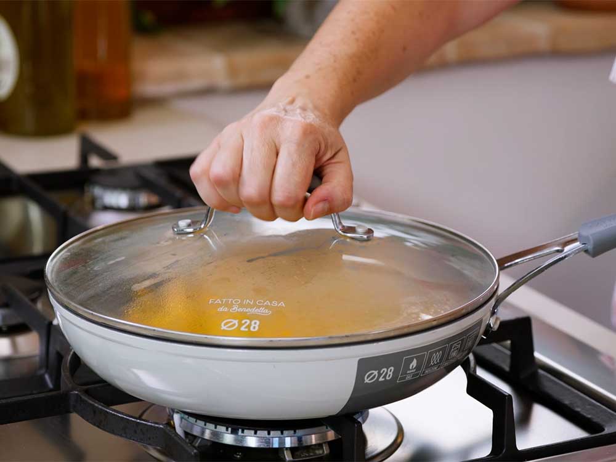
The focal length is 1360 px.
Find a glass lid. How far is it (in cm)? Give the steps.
Location: (270, 278)
Edge pixels: (45, 275), (495, 278)
Span in pixels = √((495 - 45)² + (278 - 275)²) = 450 px
True span ≈ 27.8 cm
Depth = focal length × true span / span in pixels = 1360 × 27.8 / 450 = 84.0 cm
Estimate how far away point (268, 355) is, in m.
0.761
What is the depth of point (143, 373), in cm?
79.4
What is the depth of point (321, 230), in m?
0.916
